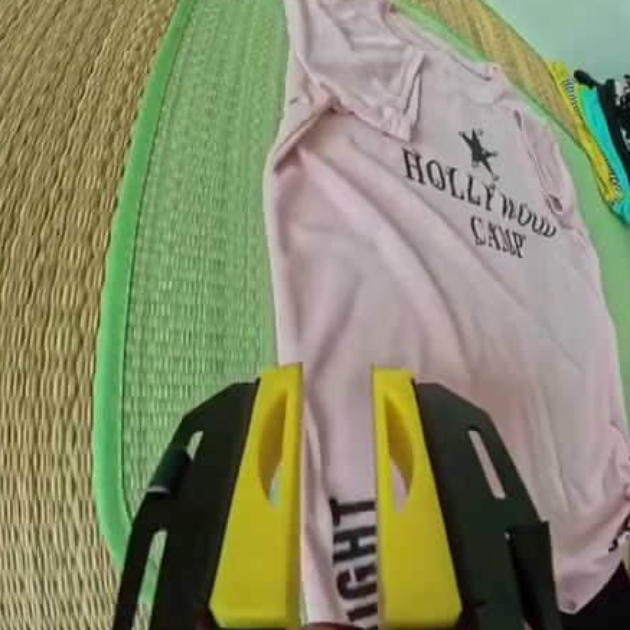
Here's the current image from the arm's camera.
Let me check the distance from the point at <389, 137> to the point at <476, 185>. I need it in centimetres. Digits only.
11.5
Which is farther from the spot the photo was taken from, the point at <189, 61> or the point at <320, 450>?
point at <189, 61>
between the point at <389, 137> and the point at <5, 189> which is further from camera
point at <389, 137>
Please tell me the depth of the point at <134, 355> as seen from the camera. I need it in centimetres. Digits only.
18.7
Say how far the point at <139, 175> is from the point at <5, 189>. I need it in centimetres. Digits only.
7.4
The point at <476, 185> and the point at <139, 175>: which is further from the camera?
point at <476, 185>
